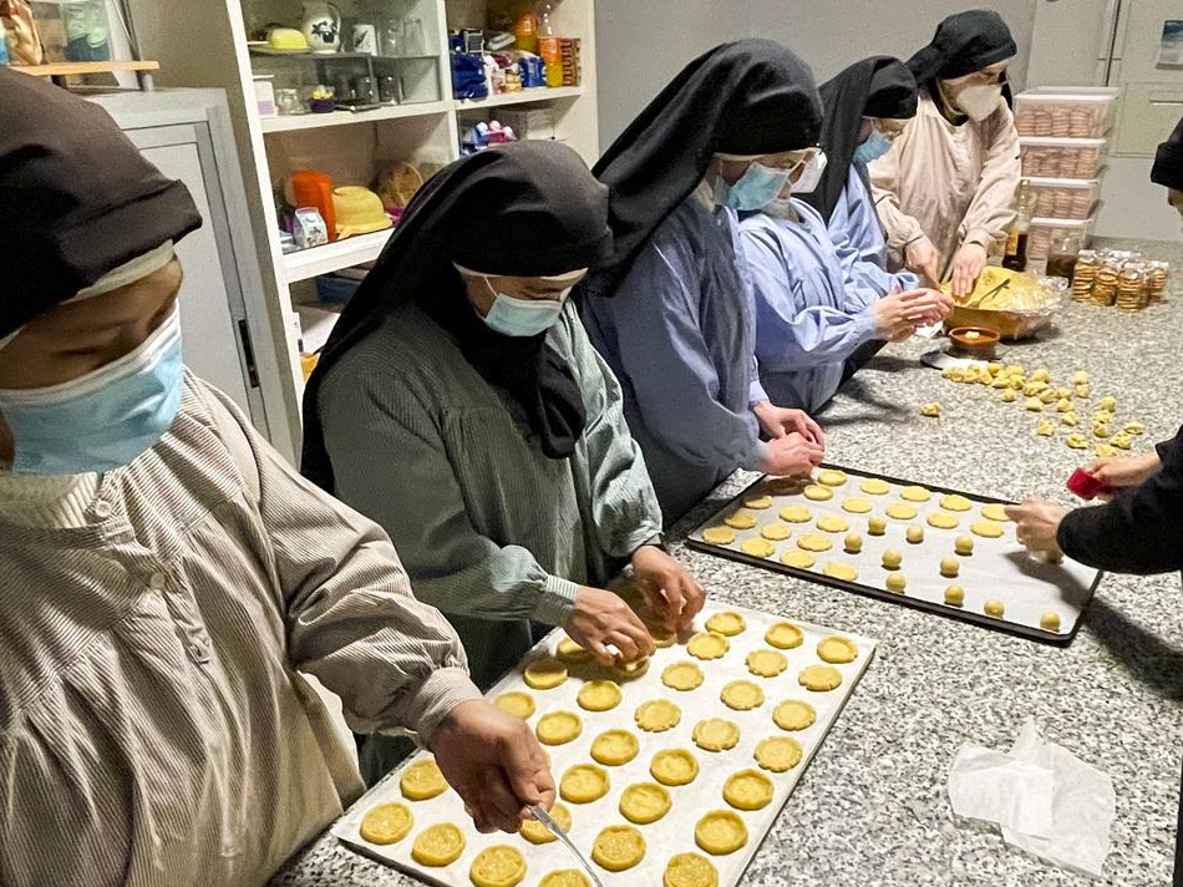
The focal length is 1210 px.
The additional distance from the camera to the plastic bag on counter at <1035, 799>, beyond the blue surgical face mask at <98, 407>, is 11 inches.
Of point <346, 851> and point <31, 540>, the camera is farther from point <346, 851>.
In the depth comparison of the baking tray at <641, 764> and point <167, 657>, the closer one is point <167, 657>.
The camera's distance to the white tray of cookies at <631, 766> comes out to 50 inches.
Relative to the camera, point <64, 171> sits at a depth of 32 inches.
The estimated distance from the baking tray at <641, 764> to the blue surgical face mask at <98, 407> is 25 inches.
